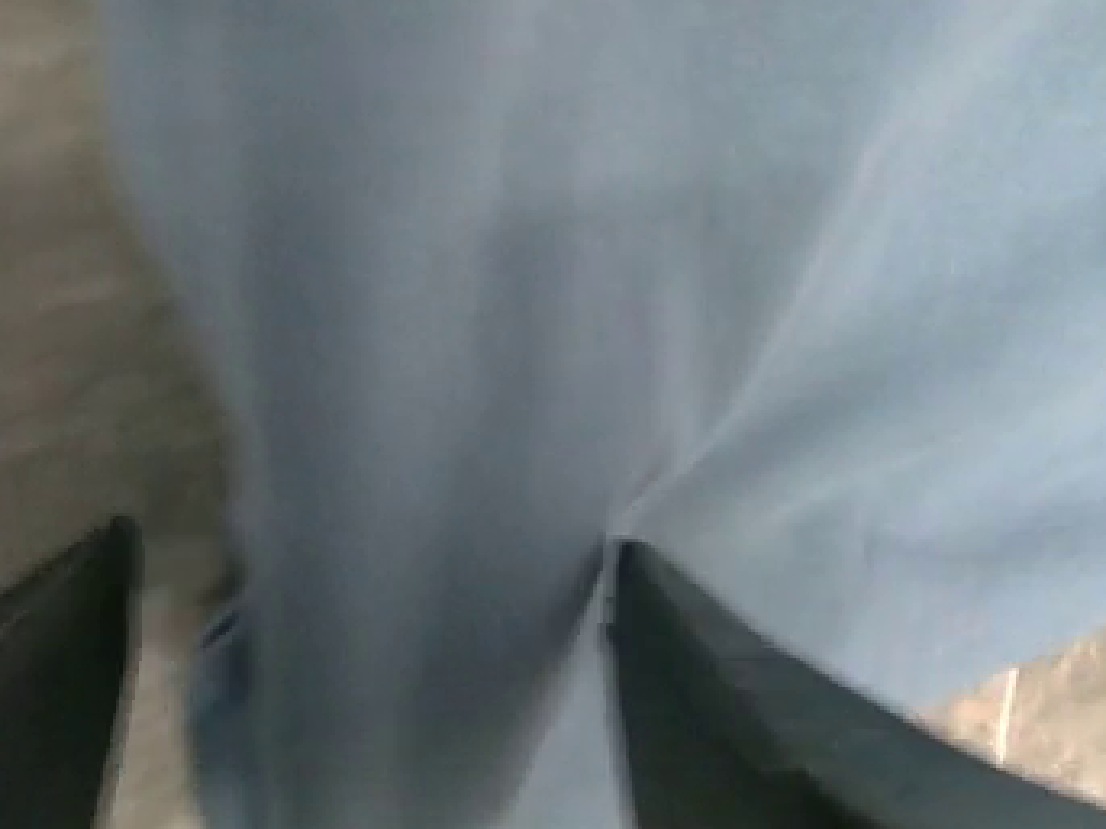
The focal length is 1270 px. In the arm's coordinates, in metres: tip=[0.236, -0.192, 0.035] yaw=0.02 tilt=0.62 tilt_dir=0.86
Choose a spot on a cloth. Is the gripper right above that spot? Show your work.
Cloth: at (817, 111)
Spot straight below the gripper: (359, 546)
Gap right in the picture ~ 0.062 m
Gap up in the picture ~ 0.048 m
Picture right, in the arm's axes = (cos(yaw), sin(yaw)) = (cos(0.02), sin(0.02)) = (1.000, 0.020)
Picture up, in the arm's axes = (-sin(yaw), cos(yaw)) = (-0.020, 1.000)
Move = gap right * picture right + gap up * picture up = 0.062 * (1.000, 0.020) + 0.048 * (-0.020, 1.000) = (0.061, 0.049) m
Target = tip + move = (0.236, -0.192) + (0.061, 0.049) = (0.297, -0.143) m
Distance to move = sqrt(0.061**2 + 0.049**2) = 0.078 m
Lined up (within 0.02 m)? 0.078 >= 0.02, so no
